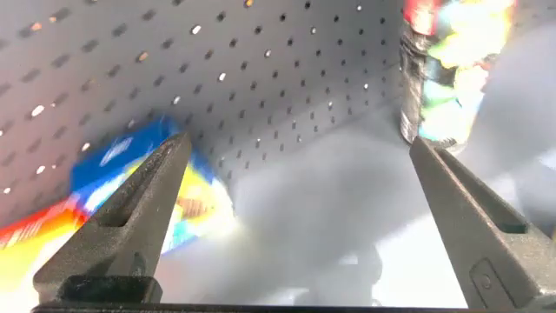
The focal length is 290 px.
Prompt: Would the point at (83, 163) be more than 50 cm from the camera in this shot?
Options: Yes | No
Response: No

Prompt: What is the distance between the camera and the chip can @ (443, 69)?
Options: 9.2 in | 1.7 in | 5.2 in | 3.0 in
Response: 9.2 in

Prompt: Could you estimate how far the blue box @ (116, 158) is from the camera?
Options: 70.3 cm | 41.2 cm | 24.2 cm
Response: 24.2 cm

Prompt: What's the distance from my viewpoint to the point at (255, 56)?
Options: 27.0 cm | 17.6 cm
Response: 27.0 cm

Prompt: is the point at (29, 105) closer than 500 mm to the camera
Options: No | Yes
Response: Yes

